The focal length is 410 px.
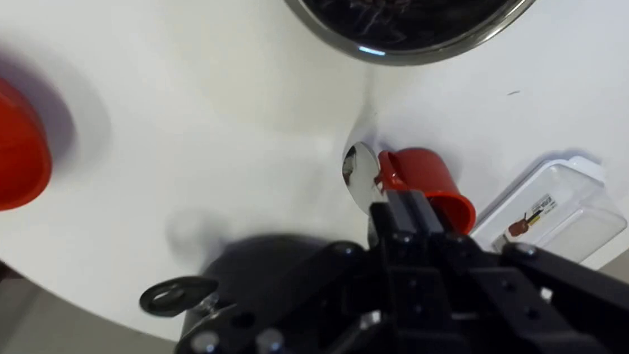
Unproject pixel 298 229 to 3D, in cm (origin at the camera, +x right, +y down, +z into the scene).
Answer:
(-1.9, 6.5, 51.6)

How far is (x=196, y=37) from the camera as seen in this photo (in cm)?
36.0

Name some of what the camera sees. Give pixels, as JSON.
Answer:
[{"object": "round scoop", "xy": [361, 175]}]

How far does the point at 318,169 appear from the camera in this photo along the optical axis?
1.494ft

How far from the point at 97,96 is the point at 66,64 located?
37 mm

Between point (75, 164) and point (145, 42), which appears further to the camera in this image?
point (75, 164)

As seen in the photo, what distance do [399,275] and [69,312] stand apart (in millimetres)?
1697

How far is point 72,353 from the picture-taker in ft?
4.480

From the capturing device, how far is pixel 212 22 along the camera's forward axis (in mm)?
352

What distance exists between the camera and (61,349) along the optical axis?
1376mm

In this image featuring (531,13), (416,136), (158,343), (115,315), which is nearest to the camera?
(531,13)

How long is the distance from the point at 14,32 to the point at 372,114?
0.321 m

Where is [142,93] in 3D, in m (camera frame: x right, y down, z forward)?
(-0.162, -0.079, 0.393)

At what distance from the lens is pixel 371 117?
41.3 centimetres

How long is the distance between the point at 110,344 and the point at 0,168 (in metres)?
1.180

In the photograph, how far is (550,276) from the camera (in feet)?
0.364

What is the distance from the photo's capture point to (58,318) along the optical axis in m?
1.457

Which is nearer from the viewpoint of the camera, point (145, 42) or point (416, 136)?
point (145, 42)
